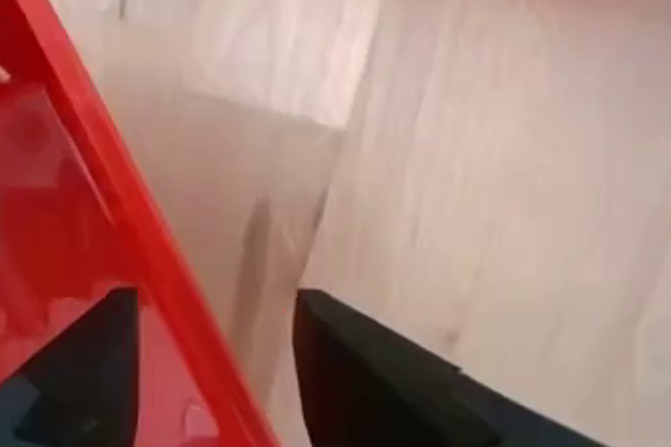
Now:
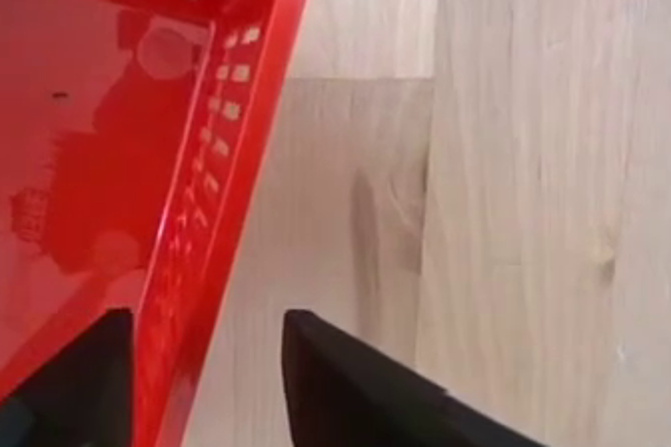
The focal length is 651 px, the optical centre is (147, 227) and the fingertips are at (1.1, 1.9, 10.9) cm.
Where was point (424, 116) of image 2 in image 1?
[329, 163]
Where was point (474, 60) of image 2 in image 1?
[383, 126]
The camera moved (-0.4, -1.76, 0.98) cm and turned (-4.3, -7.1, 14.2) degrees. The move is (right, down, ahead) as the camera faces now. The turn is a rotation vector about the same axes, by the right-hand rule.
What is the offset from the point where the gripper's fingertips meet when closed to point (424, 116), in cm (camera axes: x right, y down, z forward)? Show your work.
In image 1: (329, 163)
Lens distortion: small
Without the rotation = (329, 163) rotated by (4.3, 7.1, -14.2) degrees = (393, 54)
Shift in y = 54 − 116 = -62 px
Pixels from centre = 54 − 227 = -173 px
Depth = (focal length × move down − pixels from centre × move ahead) / shift = (651 × (-1.76) − (-173) × 0.98) / (-62) = (-1145.76 − (-169.54)) / (-62) = -976.22 / (-62) = 15.7 cm
Right of the camera = (x − centre x) × depth / focal length = (424 − 147) × 15.7 / 651 = 6.7 cm
Down from the camera = (y − centre y) × depth / focal length = (116 − 227) × 15.7 / 651 = -2.7 cm
Offset = (right, down, depth) − fingertips = (6.7, -2.7, 15.7) − (1.1, 1.9, 10.9) = (5.6, -4.6, 4.8) cm
Between the fingers? no
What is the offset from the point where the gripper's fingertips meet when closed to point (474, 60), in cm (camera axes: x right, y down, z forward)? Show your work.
In image 1: (383, 126)
Lens distortion: small
Without the rotation = (383, 126) rotated by (4.3, 7.1, -14.2) degrees = (442, -1)
Shift in y = -1 − 60 = -61 px
Pixels from centre = -1 − 227 = -228 px
Depth = (focal length × move down − pixels from centre × move ahead) / shift = (651 × (-1.76) − (-228) × 0.98) / (-61) = (-1145.76 − (-223.44)) / (-61) = -922.32 / (-61) = 15.1 cm
Right of the camera = (x − centre x) × depth / focal length = (474 − 147) × 15.1 / 651 = 7.6 cm
Down from the camera = (y − centre y) × depth / focal length = (60 − 227) × 15.1 / 651 = -3.9 cm
Offset = (right, down, depth) − fingertips = (7.6, -3.9, 15.1) − (1.1, 1.9, 10.9) = (6.5, -5.8, 4.2) cm
Between the fingers? no
